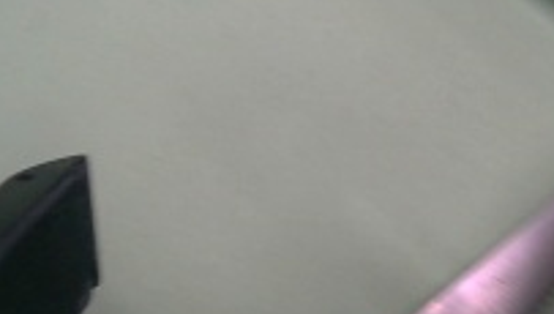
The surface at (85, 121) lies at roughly 18.9 cm from the camera.
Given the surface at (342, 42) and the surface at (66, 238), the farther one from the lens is the surface at (342, 42).
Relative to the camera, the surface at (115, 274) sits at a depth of 17.2 cm.
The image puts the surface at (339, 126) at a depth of 17.9 cm.
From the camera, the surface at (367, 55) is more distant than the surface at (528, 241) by 2.6 cm.
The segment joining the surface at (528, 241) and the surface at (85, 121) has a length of 13.6 cm.
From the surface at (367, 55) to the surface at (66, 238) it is 12.5 cm.
